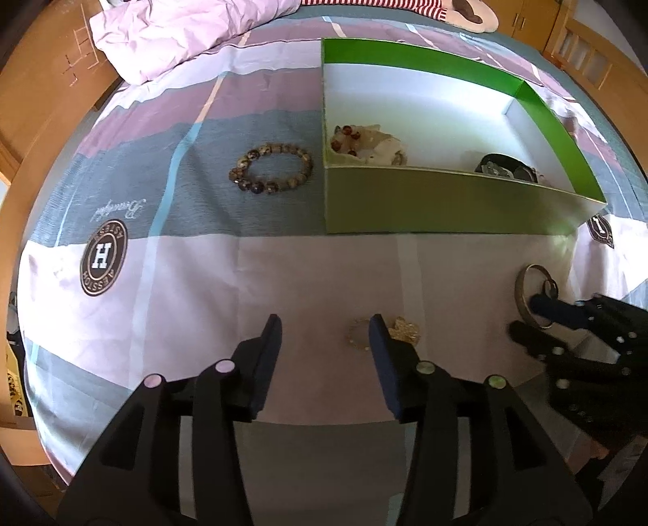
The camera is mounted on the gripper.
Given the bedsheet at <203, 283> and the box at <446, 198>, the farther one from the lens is the bedsheet.
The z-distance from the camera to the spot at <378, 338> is 10 centimetres.
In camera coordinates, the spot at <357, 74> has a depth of 23 centimetres.
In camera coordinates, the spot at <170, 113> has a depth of 25 centimetres.
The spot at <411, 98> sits 25 centimetres from the camera.
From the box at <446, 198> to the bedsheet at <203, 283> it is 18 centimetres.
